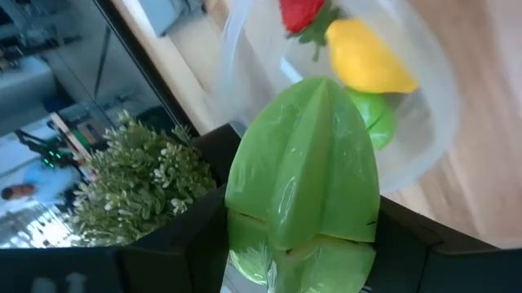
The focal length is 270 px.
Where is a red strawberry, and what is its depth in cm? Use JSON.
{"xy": [301, 12], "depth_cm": 16.8}
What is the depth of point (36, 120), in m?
3.266
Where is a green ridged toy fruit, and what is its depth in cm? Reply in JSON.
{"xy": [306, 176], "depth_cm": 7.5}
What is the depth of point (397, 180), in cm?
19.1
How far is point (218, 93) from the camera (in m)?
0.354
